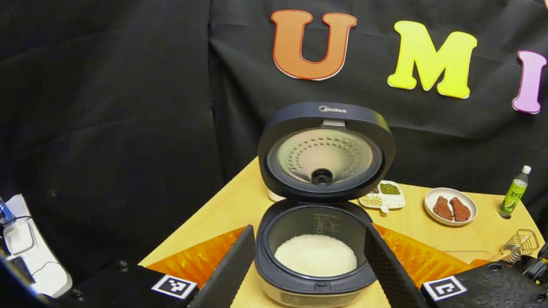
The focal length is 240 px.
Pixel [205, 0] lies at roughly 718 mm from the camera.
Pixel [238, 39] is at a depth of 821 mm.
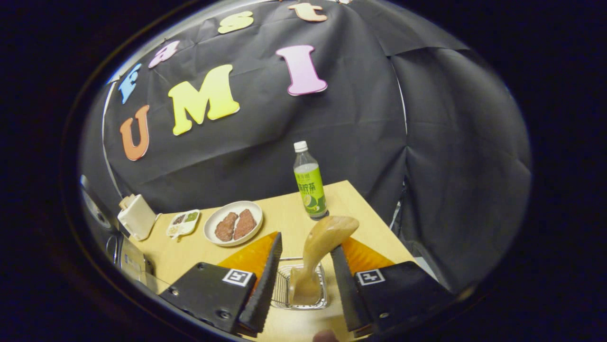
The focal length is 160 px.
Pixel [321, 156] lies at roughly 651 mm from the camera.
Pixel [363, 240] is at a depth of 278 mm.
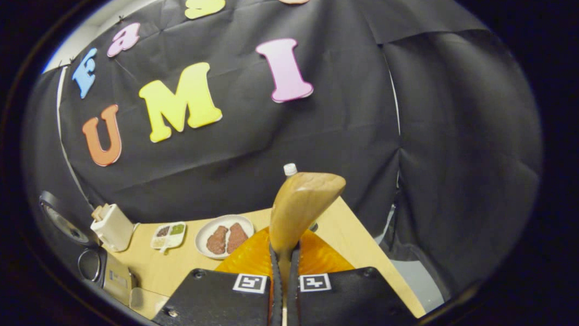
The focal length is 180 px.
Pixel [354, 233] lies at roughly 405 mm from the camera.
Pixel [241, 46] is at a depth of 538 mm.
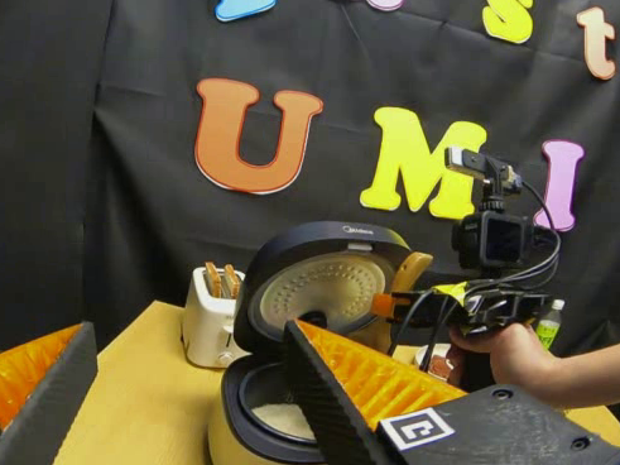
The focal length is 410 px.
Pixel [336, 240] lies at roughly 435 mm from the camera.
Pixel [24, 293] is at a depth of 767 mm.
